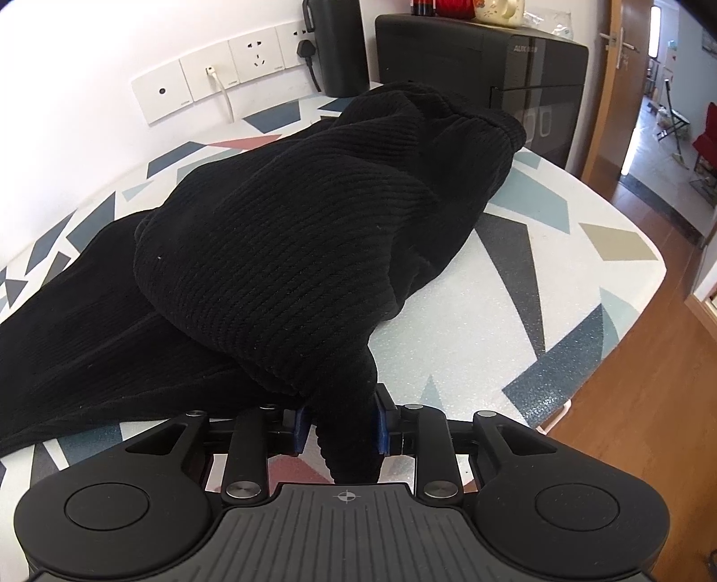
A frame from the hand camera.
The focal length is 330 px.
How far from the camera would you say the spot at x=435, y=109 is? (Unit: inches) That's 11.6 inches.
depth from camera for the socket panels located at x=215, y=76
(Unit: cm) Close to 42.7 centimetres.
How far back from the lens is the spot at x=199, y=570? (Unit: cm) The camera is 3.5 centimetres from the spot at x=199, y=570.
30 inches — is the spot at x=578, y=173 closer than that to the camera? no
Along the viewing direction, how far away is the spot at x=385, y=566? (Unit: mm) Depth: 38 millimetres.
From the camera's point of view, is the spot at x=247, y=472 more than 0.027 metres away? yes
